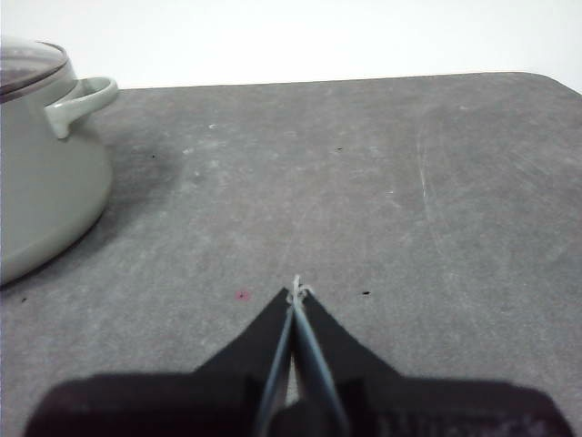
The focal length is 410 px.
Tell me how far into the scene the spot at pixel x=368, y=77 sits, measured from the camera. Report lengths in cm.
I'd estimate 71.4 cm.

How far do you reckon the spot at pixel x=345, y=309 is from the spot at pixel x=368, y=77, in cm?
Looks like 53.9 cm.

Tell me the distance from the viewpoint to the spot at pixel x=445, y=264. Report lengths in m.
About 0.313 m.

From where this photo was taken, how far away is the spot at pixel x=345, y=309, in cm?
It's about 27.9 cm away.

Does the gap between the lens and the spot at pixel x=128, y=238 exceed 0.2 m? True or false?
True.

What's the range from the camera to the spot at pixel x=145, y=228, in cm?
Close to 36.7 cm.

